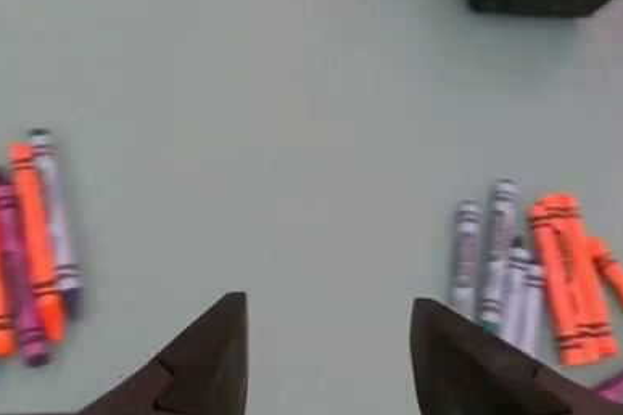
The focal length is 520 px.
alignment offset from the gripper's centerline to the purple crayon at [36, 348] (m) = left 0.11, then down 0.06
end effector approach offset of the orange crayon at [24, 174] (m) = 0.13
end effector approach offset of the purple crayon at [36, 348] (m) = 0.08
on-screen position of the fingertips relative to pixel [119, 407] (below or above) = above
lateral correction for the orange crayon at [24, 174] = left
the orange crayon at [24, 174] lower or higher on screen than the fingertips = higher
